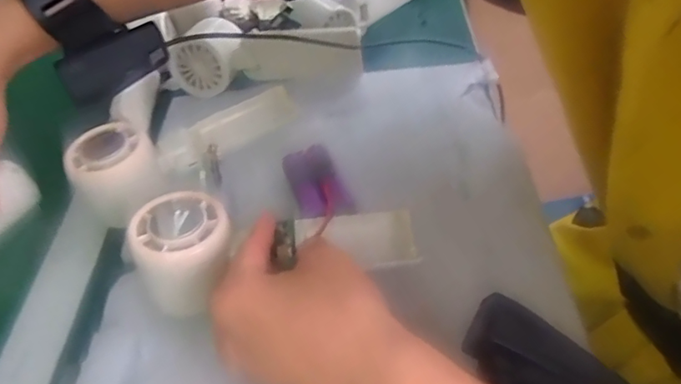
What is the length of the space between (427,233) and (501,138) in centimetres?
10.9

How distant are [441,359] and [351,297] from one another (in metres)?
0.044

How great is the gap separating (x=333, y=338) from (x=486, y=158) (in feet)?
0.665

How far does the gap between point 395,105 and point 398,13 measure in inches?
5.37

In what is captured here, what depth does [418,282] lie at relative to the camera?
30.5 centimetres

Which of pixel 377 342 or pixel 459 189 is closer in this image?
pixel 377 342

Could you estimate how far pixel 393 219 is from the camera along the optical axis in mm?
337

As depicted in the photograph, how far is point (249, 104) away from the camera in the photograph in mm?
417

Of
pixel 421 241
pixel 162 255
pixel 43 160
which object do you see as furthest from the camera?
pixel 43 160

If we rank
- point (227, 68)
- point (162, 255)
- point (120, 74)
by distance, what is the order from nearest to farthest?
point (162, 255)
point (120, 74)
point (227, 68)

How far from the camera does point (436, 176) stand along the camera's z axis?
1.180ft

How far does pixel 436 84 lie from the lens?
449 millimetres

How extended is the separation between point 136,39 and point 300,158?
13.4 cm

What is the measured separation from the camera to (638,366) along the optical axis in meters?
0.364

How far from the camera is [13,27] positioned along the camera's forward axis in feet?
1.078

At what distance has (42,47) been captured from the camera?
34.4cm

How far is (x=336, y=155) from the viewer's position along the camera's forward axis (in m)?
0.386

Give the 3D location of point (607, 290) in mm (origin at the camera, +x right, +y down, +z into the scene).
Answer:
(199, 74, 395)

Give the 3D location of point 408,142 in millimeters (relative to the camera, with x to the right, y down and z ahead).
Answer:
(51, -37, 396)

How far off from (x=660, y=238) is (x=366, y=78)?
261mm

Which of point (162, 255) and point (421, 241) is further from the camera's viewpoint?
point (421, 241)

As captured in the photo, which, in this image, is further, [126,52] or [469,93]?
[469,93]

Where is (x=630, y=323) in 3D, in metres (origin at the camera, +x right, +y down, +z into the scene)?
(0.208, 0.094, 0.380)
